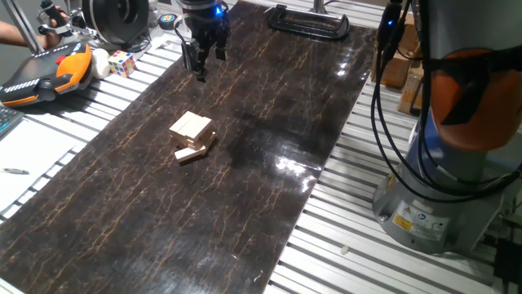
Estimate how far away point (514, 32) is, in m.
0.43
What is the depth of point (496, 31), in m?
0.44
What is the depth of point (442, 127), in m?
0.51
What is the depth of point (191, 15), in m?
0.71
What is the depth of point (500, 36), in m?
0.44
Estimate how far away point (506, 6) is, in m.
0.43
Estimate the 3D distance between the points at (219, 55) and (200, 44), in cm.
11.4
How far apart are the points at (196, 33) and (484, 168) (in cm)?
54.7
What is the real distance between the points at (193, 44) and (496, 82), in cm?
50.7
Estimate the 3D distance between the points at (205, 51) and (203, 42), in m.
0.02
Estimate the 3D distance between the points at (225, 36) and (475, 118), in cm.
54.0
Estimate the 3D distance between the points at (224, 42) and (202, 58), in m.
0.09
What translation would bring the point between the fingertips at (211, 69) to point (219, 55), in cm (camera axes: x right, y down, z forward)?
1.6, -3.4, 2.2
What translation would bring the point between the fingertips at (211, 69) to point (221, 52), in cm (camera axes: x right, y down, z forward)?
2.1, -3.9, 1.2
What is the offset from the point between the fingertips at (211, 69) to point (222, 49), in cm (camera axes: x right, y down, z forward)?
2.3, -4.5, 0.4
